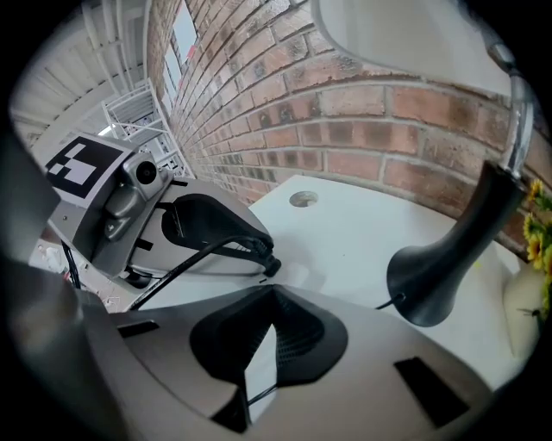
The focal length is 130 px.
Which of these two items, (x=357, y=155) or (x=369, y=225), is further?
(x=357, y=155)

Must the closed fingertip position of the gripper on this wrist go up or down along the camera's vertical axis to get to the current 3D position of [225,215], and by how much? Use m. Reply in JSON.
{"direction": "up", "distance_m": 0.056}

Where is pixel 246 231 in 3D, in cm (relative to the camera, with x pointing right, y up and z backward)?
(-2.5, -1.1, -11.2)

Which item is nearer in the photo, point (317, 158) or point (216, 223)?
point (216, 223)

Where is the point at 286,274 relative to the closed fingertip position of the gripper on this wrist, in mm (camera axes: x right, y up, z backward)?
(21, -15, -44)

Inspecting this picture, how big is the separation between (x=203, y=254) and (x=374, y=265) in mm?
173

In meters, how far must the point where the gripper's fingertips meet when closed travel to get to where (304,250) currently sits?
0.079

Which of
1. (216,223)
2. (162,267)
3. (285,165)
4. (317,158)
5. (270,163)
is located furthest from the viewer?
(270,163)

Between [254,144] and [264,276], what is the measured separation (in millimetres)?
398

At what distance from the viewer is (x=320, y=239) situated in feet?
0.573

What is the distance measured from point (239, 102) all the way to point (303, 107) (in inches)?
8.94

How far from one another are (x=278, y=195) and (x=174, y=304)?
11.05 inches

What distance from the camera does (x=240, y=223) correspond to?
0.369ft

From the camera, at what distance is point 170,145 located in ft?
4.577

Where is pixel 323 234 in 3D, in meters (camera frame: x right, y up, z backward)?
(0.069, -0.023, -0.180)

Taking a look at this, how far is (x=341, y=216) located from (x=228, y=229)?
0.170 meters

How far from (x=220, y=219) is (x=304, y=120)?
0.265 metres

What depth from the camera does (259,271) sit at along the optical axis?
0.094 m

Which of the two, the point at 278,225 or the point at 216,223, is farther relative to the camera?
the point at 278,225

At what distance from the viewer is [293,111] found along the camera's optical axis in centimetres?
23.4

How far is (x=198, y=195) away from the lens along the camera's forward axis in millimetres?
109

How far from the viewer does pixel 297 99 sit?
20.9 centimetres

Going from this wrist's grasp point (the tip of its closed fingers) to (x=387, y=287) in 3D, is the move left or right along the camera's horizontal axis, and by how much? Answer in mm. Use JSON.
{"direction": "right", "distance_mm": 126}

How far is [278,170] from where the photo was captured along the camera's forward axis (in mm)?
394

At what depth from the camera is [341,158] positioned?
234 millimetres

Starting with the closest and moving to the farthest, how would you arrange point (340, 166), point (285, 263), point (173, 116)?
point (285, 263)
point (340, 166)
point (173, 116)

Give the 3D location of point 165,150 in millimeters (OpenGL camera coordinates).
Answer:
(-1567, 982, -1395)
